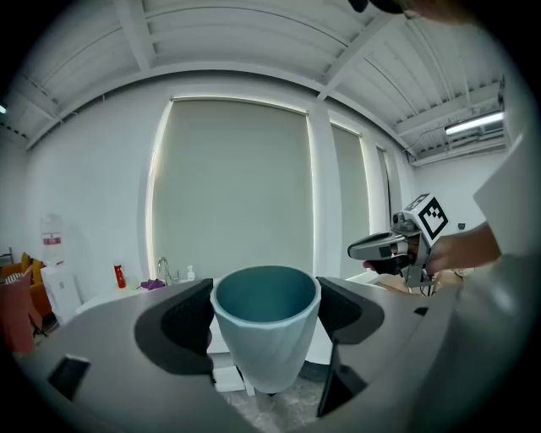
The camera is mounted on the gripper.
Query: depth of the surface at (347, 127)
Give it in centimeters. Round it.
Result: 147 centimeters
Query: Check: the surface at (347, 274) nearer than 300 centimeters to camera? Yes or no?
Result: yes
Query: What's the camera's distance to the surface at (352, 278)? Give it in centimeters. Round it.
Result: 140 centimeters
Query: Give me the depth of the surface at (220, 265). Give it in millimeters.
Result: 999 millimeters
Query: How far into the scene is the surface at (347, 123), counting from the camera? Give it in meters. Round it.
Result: 1.39 meters
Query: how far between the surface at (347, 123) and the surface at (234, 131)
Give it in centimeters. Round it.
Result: 154 centimeters
